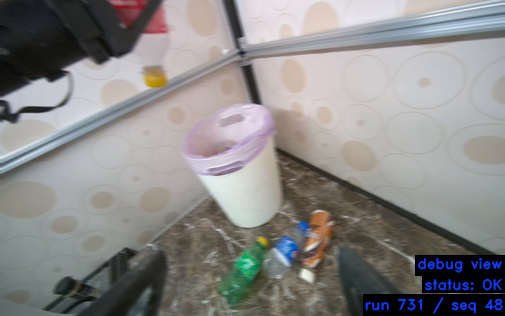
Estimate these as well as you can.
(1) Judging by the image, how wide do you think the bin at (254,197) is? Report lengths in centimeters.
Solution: around 21.6 cm
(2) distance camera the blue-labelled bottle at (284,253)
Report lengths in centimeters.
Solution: around 43.9 cm
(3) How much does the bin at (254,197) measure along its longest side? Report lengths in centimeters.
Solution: around 37.0 cm
